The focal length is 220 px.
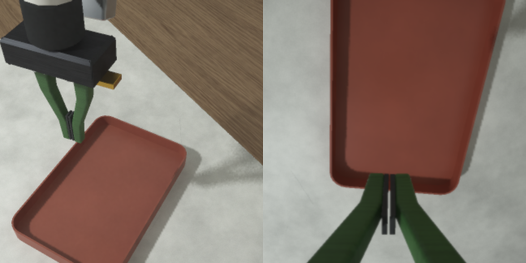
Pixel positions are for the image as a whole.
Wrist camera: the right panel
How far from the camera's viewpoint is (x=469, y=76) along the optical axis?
226 mm

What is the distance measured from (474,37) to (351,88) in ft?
0.424

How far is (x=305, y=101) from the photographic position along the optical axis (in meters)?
0.233

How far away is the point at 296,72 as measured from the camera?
222 millimetres

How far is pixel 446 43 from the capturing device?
0.215 m

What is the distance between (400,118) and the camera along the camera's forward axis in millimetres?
239

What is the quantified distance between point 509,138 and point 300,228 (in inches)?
11.30

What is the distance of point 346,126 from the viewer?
9.45 inches

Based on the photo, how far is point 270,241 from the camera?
295mm

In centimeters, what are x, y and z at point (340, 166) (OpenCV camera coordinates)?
(-6.3, 4.1, 25.6)

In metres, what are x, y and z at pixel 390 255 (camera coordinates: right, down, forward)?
(-0.006, 0.179, 0.311)

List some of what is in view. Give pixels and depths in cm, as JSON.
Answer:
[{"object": "tray", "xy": [408, 76], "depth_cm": 22.4}]

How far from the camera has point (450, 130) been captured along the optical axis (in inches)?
9.64
